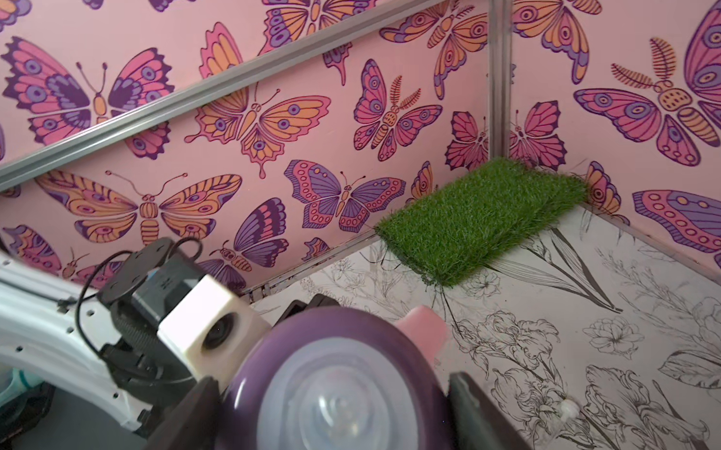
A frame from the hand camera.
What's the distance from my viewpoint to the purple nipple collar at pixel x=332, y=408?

0.087 meters.

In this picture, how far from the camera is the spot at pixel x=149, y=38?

0.465 meters.

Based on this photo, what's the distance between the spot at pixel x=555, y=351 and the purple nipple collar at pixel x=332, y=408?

0.500 meters.

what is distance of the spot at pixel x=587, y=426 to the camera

0.421 meters.

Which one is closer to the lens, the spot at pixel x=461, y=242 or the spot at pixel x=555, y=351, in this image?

The spot at pixel x=555, y=351.

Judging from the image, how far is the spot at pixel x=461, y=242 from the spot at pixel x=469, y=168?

0.306 meters.

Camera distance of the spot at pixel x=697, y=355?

0.450 meters.

